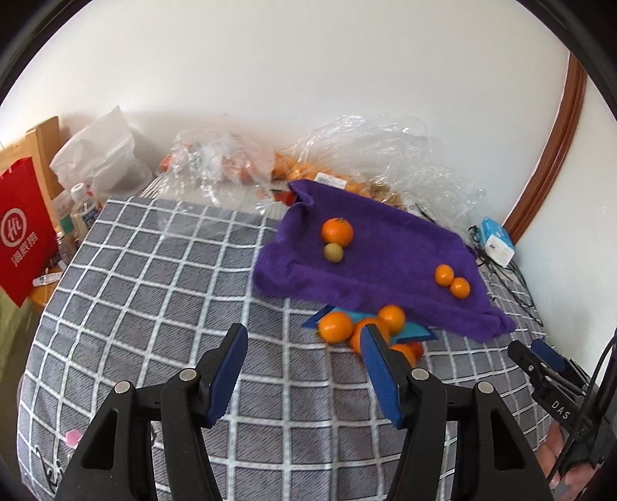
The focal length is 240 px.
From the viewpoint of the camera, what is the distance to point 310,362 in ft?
0.68

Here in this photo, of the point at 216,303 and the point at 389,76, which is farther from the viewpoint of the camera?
the point at 389,76

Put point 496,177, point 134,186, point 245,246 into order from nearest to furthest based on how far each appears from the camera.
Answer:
point 245,246 → point 134,186 → point 496,177

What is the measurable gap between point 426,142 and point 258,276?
46.8 cm

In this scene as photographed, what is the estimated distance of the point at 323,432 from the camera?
6.29 inches

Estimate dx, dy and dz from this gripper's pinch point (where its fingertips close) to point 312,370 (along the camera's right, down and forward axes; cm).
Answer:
(0.8, 5.9, 7.0)

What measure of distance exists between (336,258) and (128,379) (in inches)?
10.31

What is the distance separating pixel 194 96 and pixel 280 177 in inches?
10.97

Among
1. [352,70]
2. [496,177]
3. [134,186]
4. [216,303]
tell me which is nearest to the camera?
[216,303]

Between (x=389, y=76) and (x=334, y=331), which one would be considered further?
(x=389, y=76)

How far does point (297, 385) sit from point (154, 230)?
10.03 inches

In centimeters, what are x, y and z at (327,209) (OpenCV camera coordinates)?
(3.7, -9.5, 37.6)

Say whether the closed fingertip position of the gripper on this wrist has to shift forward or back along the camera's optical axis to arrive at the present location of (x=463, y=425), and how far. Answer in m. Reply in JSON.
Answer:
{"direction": "back", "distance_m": 0.077}

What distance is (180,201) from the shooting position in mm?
293

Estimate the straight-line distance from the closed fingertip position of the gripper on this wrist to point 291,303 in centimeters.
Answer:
12.0

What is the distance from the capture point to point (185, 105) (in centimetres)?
37.8

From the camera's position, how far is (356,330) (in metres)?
0.22

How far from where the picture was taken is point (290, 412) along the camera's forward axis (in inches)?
6.66

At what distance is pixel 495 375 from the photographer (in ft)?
0.76

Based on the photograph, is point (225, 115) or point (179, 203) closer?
point (179, 203)

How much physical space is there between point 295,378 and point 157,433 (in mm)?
131

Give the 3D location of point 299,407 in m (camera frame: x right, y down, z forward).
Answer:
(-0.004, 0.117, 0.174)

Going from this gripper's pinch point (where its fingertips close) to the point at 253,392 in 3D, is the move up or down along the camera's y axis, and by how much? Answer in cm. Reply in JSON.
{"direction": "down", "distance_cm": 6.9}

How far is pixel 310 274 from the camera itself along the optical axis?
235 millimetres

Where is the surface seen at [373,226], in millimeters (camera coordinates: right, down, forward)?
(118, -70, 387)

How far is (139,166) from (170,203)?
0.24m

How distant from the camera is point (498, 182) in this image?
1.562 ft
